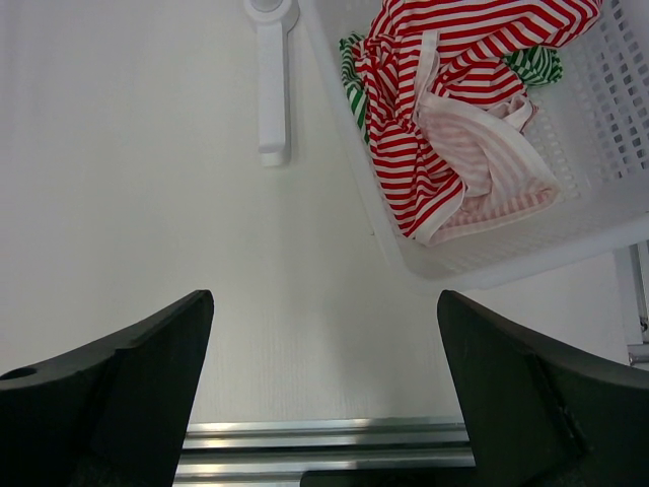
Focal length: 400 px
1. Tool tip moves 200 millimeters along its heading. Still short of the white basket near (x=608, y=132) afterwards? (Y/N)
Y
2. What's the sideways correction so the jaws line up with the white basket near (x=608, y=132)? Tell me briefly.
Roughly 267 millimeters to the right.
